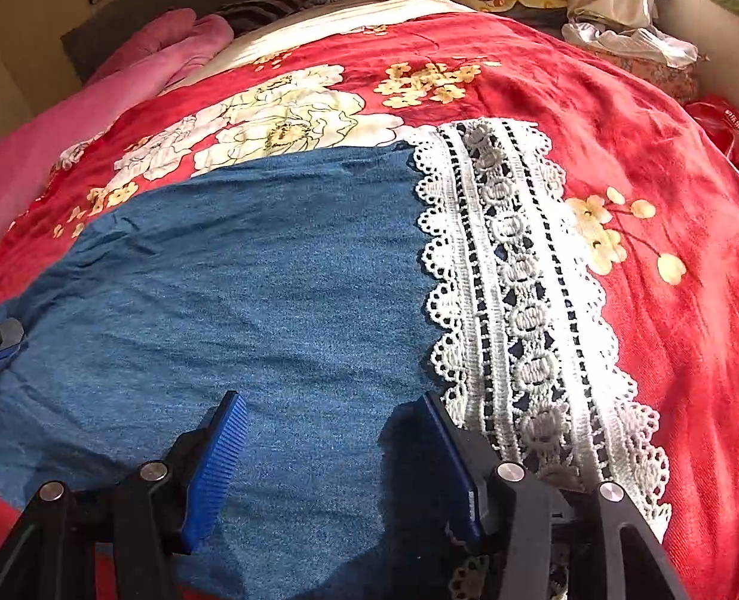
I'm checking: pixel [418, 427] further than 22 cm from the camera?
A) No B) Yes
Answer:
A
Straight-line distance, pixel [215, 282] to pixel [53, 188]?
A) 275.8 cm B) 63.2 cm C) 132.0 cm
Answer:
B
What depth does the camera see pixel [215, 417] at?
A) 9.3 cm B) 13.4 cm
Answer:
A
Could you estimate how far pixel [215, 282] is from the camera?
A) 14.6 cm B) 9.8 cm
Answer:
A
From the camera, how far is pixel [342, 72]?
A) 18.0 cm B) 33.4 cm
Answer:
B
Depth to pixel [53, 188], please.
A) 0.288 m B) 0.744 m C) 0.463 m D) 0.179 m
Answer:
C
